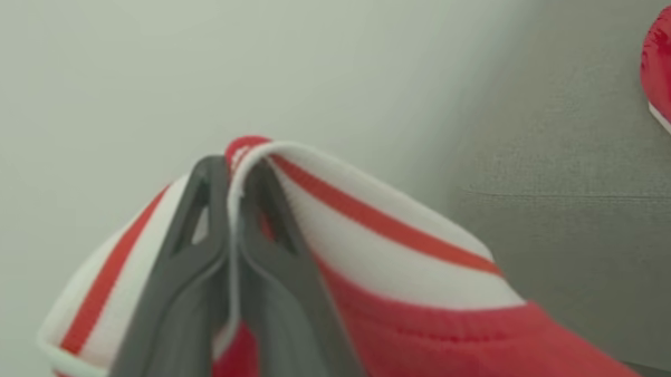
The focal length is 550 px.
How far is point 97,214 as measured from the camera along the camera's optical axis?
64.7cm

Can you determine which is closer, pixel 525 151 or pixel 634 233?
pixel 634 233

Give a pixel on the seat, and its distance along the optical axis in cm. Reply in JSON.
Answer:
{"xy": [644, 221], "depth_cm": 55.5}

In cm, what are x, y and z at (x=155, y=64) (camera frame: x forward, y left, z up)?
(67.9, 23.4, 16.1)

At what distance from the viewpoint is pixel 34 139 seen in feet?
1.930

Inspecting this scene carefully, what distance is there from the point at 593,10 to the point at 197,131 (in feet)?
1.838

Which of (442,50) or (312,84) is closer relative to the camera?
(312,84)

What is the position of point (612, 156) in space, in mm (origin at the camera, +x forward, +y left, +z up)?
(582, -269, 34)

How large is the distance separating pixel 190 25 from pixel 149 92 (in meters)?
0.114

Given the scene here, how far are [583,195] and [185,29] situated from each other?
508mm

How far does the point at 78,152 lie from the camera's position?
0.625 meters

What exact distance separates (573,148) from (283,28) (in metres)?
0.428

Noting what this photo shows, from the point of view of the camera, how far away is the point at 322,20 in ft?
2.830

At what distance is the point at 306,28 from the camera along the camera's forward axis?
2.760ft

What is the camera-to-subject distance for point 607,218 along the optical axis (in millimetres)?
579

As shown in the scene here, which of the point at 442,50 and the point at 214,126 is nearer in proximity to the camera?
the point at 214,126

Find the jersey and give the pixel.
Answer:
(420,334)

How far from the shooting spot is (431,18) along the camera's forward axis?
3.405 ft

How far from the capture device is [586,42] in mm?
717
